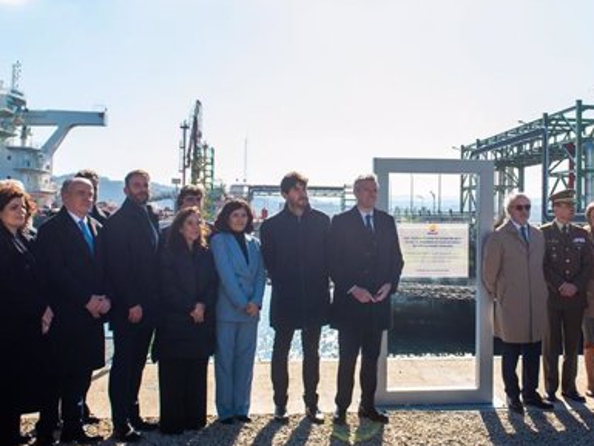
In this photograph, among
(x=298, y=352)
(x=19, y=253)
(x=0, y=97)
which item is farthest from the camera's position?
(x=0, y=97)

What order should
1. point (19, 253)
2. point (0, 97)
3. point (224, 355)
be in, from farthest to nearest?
point (0, 97)
point (224, 355)
point (19, 253)

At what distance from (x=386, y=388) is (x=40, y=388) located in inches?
110

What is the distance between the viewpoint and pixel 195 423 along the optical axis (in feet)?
15.8

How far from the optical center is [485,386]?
544 centimetres

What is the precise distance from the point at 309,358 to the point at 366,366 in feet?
1.57

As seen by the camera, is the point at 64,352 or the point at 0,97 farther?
the point at 0,97

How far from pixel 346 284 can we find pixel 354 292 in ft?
0.42

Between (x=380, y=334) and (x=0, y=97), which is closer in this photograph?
(x=380, y=334)

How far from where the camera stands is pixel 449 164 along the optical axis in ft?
17.6

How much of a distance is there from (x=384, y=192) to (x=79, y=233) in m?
2.48

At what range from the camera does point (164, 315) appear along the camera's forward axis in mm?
4752

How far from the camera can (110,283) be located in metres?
4.65

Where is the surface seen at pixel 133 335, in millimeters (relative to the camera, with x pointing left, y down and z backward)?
(1212, 844, -4769)

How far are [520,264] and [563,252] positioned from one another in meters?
0.49

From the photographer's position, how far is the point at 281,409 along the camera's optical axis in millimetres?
5025

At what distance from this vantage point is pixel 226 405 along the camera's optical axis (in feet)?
16.4

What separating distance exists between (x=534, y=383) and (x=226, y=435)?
8.84 feet

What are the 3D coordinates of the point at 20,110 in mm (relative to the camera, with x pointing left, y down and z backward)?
(14514, -6009, -33864)

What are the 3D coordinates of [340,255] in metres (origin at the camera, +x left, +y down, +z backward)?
(-0.37, 0.27, -5.00)

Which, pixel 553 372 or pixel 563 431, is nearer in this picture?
pixel 563 431

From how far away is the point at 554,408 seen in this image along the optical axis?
5.15 m

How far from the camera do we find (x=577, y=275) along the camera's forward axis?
5.29 meters
